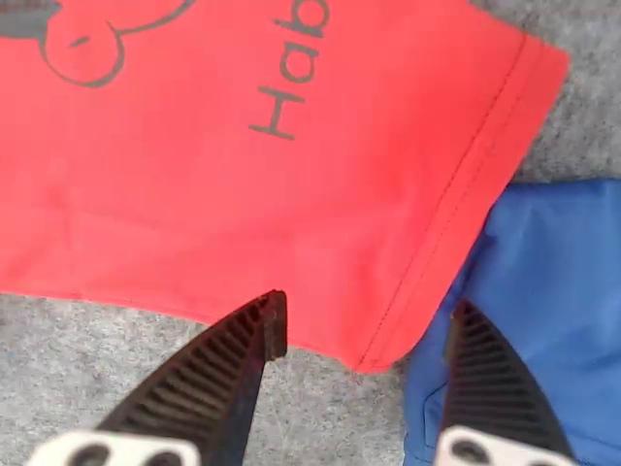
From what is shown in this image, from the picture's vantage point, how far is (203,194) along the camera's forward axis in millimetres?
176

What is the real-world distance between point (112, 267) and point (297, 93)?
109 millimetres

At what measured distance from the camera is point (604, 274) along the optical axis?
0.166m

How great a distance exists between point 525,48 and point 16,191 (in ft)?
0.655

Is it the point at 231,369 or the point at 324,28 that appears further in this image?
the point at 324,28

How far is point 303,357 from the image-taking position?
217 millimetres

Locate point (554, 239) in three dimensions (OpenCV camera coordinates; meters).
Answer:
(0.085, 0.002, 0.160)

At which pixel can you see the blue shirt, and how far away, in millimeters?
(529, 252), 161 millimeters

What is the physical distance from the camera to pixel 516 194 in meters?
0.157

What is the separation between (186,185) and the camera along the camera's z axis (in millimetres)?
174

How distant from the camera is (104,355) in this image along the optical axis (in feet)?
0.713

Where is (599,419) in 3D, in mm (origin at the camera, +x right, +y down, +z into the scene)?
(131, 87, 205)

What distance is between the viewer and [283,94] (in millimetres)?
160

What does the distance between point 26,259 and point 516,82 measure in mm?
208

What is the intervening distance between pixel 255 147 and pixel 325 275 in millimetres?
62

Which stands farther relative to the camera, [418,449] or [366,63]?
[418,449]

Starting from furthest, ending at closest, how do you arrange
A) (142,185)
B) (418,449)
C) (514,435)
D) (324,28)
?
(418,449), (142,185), (324,28), (514,435)

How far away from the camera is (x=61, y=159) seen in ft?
0.558
